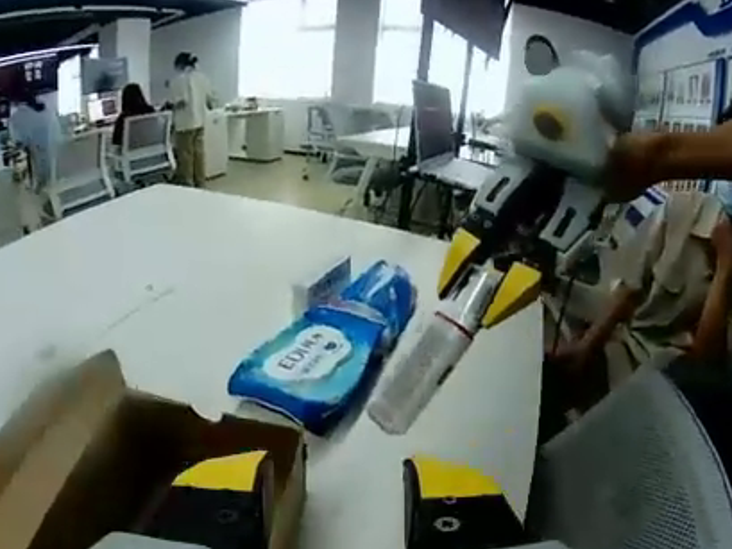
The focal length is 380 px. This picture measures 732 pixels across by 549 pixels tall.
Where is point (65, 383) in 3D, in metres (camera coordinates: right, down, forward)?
(-0.296, 0.108, 0.275)

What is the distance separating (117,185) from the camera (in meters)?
2.29

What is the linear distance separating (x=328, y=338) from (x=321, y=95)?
4.46 metres

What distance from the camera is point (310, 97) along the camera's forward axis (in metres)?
4.27

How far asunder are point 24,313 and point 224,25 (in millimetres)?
5168

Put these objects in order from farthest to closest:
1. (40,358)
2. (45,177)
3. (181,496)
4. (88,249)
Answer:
1. (45,177)
2. (88,249)
3. (40,358)
4. (181,496)

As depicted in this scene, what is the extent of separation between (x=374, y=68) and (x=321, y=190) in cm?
176.6

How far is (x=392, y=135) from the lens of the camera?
2508 millimetres

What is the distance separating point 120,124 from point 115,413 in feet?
9.31

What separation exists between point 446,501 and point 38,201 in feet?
9.38

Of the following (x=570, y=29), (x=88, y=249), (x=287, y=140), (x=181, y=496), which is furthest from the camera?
(x=287, y=140)

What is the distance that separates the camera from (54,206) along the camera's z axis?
5.756 feet

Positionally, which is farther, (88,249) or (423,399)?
(88,249)

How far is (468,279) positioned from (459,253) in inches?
0.75

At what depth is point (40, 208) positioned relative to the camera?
1.82 metres

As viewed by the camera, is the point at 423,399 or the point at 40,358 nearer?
the point at 423,399

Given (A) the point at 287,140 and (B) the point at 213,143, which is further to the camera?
(A) the point at 287,140

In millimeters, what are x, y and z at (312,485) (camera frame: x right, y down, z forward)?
(-45, 188, 296)

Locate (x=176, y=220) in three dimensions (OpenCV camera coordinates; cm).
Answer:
(-45.0, -13.1, 81.4)

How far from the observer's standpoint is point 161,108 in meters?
2.64

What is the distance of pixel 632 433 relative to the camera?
246 millimetres

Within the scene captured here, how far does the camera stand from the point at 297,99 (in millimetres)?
4275

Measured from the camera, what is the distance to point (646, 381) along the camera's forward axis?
0.865 ft
